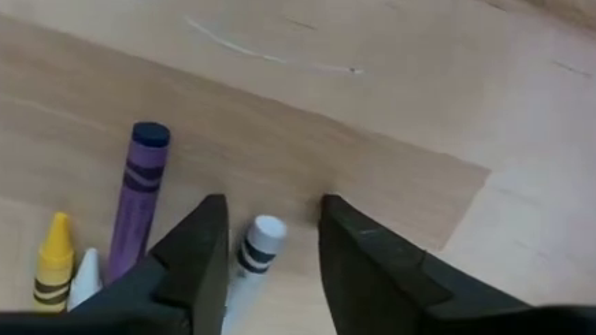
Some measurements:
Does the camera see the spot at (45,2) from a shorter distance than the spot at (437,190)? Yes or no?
Yes.
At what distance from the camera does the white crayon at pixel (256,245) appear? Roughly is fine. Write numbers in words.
Four inches.
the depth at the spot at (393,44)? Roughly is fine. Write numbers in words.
Four inches.
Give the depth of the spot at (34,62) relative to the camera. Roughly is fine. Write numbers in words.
Three inches.
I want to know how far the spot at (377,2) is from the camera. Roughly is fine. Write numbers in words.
Four inches.
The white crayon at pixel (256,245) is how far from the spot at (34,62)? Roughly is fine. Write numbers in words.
Three inches.
